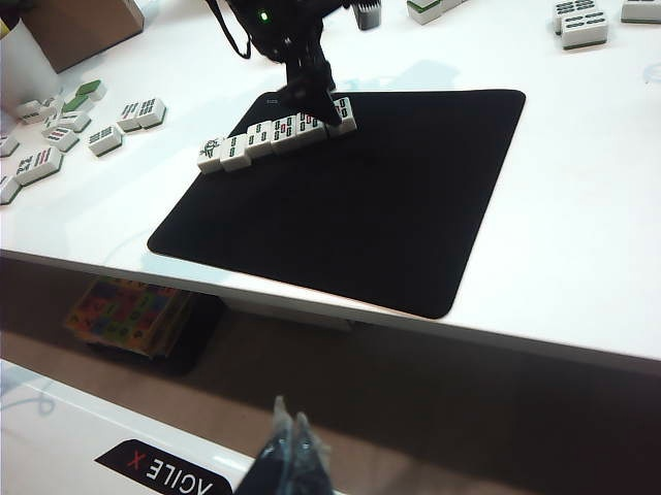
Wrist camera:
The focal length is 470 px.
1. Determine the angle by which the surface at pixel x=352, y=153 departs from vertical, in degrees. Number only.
90
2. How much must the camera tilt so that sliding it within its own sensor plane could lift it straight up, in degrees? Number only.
47
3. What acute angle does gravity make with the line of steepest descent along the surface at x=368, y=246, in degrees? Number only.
89
